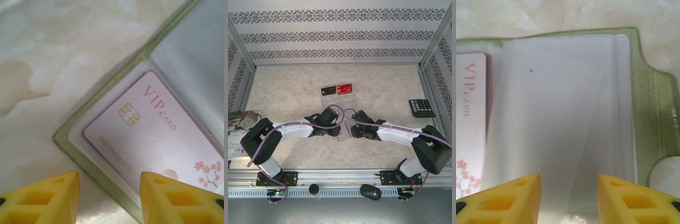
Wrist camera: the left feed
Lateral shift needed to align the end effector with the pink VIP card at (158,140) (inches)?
1.1 right
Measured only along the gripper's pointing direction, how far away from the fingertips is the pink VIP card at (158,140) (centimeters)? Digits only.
2.2
